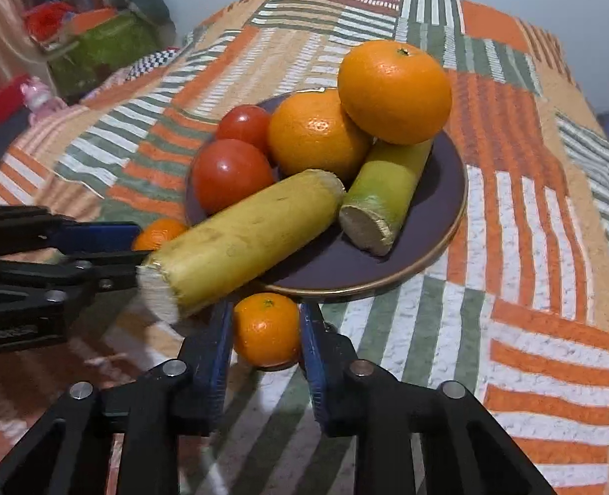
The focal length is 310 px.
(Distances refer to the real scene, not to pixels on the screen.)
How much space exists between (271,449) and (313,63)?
13.87 inches

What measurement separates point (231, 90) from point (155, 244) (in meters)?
0.21

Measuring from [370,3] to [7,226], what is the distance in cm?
52.4

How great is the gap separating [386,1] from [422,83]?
0.40 metres

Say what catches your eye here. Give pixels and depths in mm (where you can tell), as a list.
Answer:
- patchwork bedspread (546, 304)
- dark purple plate (446, 215): 161 mm

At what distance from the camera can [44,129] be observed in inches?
10.19

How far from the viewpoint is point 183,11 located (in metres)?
1.09

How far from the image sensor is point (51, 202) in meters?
0.23

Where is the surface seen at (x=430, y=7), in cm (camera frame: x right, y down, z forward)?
(22.6, -38.6, 36.0)

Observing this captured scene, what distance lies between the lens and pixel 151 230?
157 millimetres

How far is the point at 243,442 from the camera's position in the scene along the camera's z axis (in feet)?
0.36

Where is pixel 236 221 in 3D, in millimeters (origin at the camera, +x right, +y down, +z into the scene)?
(-30, -12, 135)

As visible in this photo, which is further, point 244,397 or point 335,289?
point 335,289

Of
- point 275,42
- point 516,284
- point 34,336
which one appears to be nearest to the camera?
point 34,336

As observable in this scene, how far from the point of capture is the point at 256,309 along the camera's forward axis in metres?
0.12

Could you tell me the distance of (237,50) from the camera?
1.046 ft

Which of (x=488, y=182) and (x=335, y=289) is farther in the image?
(x=488, y=182)

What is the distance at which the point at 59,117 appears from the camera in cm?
27.6
